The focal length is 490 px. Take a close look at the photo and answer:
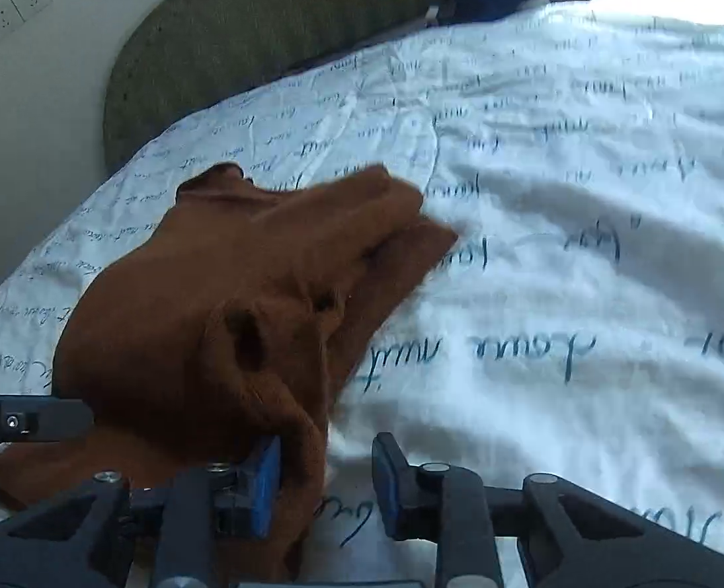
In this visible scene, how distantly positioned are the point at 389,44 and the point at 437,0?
0.84 m

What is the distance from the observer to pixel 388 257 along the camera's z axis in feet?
0.73

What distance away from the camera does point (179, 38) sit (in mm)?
991

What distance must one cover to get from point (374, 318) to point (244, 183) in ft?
0.69

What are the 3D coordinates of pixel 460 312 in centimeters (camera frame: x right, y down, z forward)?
(4.0, 0.7, 19.9)

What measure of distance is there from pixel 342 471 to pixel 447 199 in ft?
0.57

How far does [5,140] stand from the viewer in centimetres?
93.5

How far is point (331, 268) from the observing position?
0.21 m

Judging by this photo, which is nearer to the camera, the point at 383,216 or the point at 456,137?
the point at 383,216

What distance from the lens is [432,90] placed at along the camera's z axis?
43.3 centimetres

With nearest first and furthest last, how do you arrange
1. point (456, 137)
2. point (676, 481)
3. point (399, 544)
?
1. point (676, 481)
2. point (399, 544)
3. point (456, 137)

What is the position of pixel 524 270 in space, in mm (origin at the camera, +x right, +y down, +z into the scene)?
(69, -11, 204)

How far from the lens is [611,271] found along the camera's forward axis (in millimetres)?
181

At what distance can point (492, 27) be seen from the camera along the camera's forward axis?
1.653 ft

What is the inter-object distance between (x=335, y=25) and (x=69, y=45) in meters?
0.66

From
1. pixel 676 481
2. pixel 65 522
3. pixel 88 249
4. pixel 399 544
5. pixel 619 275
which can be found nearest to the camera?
pixel 65 522

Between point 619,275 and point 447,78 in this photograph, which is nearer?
point 619,275

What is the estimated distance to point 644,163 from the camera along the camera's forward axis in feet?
0.74

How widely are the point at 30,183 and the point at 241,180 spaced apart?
975 millimetres

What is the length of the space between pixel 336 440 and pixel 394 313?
6.4cm

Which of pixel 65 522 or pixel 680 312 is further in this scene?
pixel 680 312

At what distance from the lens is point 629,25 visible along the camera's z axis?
381 millimetres

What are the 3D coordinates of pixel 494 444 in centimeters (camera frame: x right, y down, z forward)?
(4.1, 4.6, 14.4)
